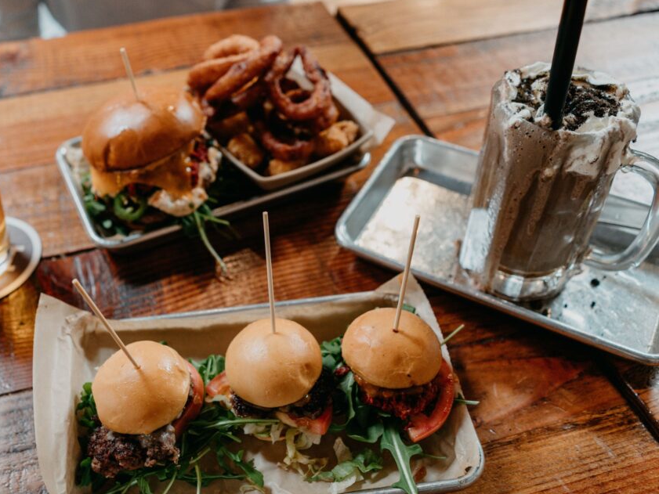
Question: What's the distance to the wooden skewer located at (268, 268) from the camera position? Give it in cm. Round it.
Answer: Depth: 55 centimeters.

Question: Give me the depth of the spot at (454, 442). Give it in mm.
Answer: That's 554 millimeters.

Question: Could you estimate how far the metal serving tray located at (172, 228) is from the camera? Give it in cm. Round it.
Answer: I'd estimate 69 centimeters.

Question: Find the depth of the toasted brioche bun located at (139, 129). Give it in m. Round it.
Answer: About 0.69 meters.

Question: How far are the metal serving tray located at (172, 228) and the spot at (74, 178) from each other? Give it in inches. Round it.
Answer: Best guess: 4 inches.

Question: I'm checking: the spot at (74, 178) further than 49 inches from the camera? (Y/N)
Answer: N

